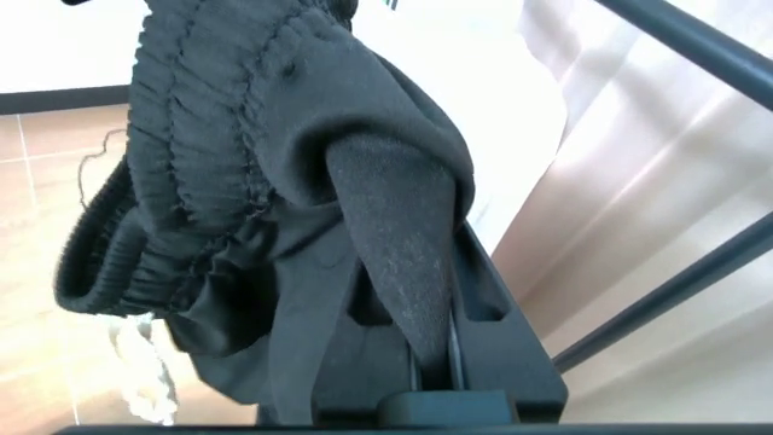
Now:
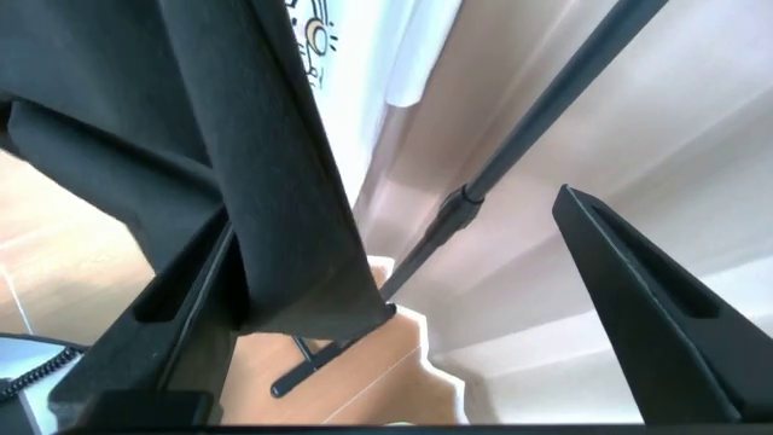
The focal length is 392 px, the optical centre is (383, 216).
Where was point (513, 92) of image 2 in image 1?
[552, 274]
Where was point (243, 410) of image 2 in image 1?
out of view
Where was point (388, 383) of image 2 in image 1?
out of view
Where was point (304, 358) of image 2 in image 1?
out of view
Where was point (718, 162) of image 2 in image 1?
[731, 366]
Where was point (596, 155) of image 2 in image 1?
[628, 342]
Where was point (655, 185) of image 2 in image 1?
[681, 374]
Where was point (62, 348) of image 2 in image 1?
out of view
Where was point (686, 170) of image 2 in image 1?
[706, 367]
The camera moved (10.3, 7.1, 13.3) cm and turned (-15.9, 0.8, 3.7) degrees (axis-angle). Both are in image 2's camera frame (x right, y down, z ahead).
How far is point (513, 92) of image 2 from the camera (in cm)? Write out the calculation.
Same point in image 1: (552, 274)
Lens distortion: small
Corrected for the turn = (552, 274) rotated by (15.9, -0.8, -3.7) degrees = (546, 154)
Shift in y = 154 − 92 = 62 px
Pixels from centre = 154 − 216 = -62 px
Depth = (focal length × move down − pixels from centre × move ahead) / shift = (392 × 7.1 − (-62) × 13.3) / 62 = (2783.2 − (-824.6)) / 62 = 3607.8 / 62 = 58.2 cm
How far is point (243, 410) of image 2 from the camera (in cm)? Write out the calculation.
Same point in image 1: out of view, so can't triangulate
Estimated depth ≈ 95.0 cm
